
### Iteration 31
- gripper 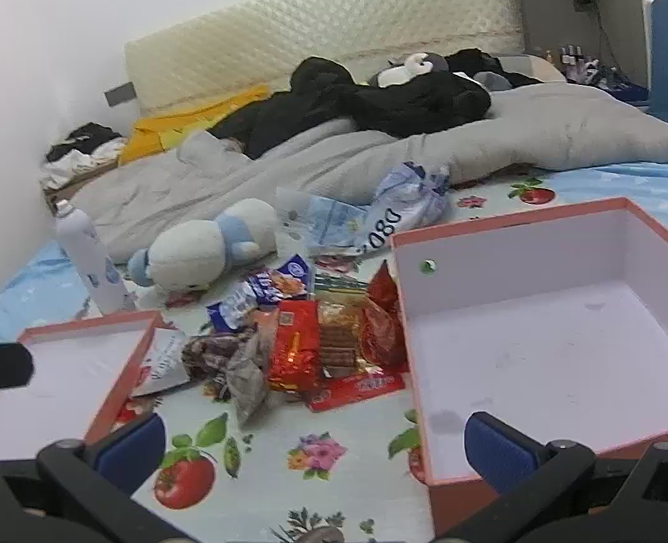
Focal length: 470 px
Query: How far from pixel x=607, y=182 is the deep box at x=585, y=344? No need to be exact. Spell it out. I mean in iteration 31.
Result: Forty-six centimetres
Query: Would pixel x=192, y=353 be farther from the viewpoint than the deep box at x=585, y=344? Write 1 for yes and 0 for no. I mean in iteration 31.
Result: 1

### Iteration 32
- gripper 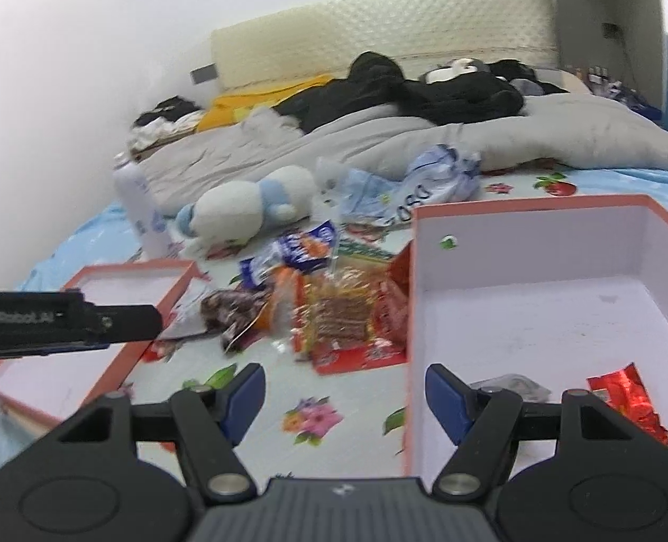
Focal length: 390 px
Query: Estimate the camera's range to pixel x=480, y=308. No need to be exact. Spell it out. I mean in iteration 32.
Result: Forty-four centimetres
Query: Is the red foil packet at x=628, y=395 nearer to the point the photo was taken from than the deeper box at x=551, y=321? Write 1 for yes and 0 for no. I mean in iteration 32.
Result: 1

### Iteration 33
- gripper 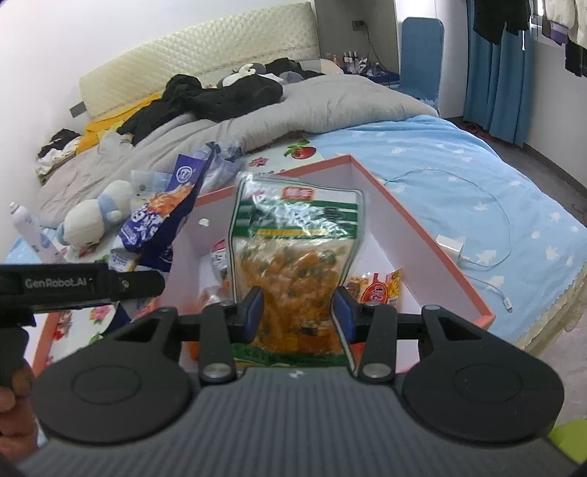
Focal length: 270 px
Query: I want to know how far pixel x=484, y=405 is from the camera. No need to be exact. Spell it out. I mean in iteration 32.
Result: Nine centimetres
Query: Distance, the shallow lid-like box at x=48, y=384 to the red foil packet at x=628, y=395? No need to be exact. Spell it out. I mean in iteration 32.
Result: Seventy-two centimetres

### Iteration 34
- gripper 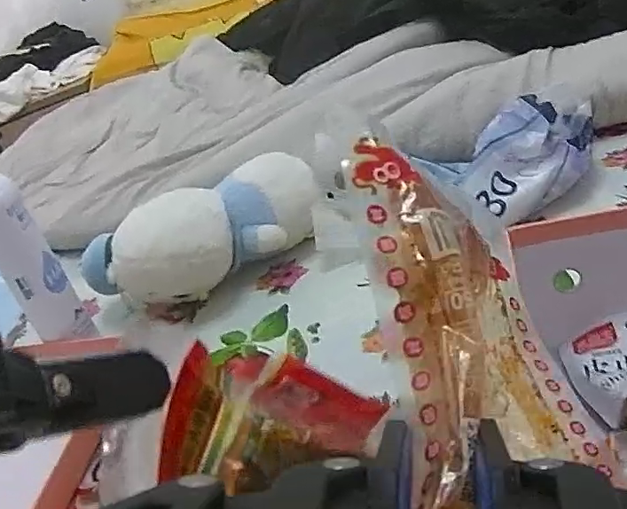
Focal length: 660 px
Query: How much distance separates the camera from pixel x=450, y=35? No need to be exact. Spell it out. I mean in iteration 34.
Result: Ninety-four centimetres

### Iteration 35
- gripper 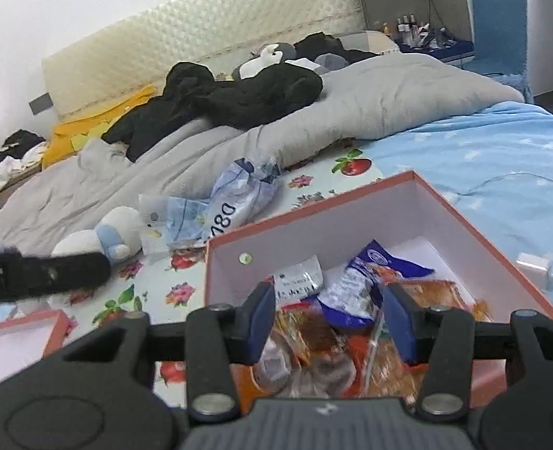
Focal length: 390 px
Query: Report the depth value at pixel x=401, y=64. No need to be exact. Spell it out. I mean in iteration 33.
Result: One hundred forty-nine centimetres
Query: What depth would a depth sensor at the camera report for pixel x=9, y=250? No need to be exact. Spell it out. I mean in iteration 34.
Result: Fifty-nine centimetres
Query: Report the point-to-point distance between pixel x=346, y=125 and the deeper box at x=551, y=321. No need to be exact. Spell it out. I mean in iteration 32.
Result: Sixty-seven centimetres
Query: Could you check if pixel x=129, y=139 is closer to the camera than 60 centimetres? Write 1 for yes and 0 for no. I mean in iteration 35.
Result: 0
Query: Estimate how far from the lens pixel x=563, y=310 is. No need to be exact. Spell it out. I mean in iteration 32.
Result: Forty centimetres
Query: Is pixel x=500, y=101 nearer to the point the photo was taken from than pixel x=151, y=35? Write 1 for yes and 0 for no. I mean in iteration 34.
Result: 1
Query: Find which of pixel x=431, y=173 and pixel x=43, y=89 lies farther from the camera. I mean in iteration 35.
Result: Pixel x=43, y=89
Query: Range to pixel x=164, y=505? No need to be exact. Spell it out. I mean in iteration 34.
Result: Eight centimetres
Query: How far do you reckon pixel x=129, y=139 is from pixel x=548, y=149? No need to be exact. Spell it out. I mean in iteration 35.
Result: One hundred twenty-three centimetres
